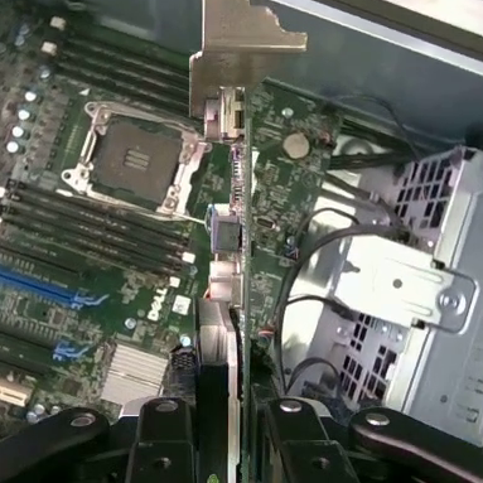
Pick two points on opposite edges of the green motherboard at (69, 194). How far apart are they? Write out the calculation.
Actual size ≈ 31.1 cm
Endpoints: (18, 424), (107, 30)
Apparent size = √((107 − 18)² + (424 − 30)²) = 404 px
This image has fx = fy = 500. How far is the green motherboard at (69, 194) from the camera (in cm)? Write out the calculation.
Distance = focal length × actual size ÷ apparent size = 500 × 31.1 ÷ 404 = 38.5 cm
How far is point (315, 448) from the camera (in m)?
0.088
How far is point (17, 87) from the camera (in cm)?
38.4
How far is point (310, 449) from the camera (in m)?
0.088
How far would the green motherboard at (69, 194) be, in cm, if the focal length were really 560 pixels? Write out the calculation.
Distance = focal length × actual size ÷ apparent size = 560 × 31.1 ÷ 404 = 43.1 cm
